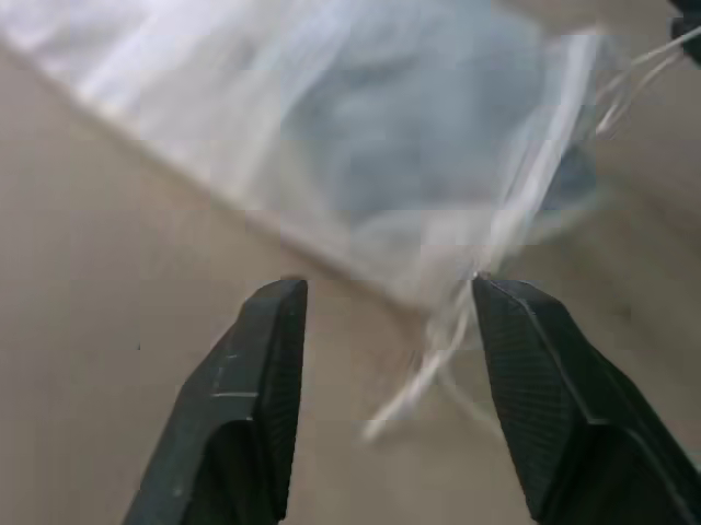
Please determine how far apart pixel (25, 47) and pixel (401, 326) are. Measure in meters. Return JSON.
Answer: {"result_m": 0.183}
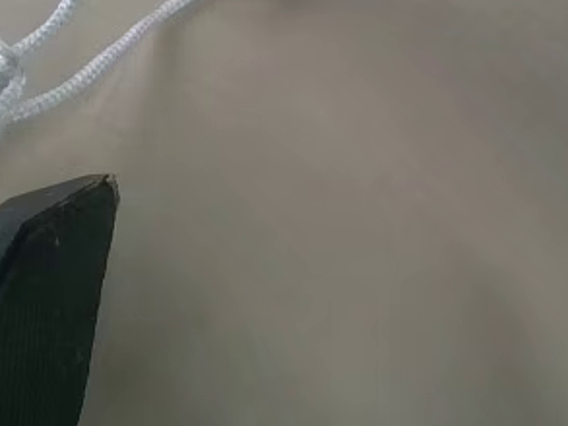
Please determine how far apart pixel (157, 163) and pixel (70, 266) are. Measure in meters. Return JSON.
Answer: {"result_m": 0.062}
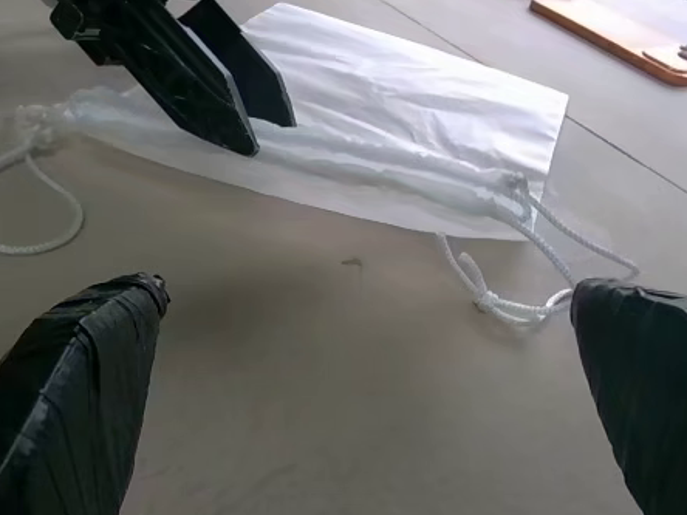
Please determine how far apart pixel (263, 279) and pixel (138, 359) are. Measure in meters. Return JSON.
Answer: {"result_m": 0.131}
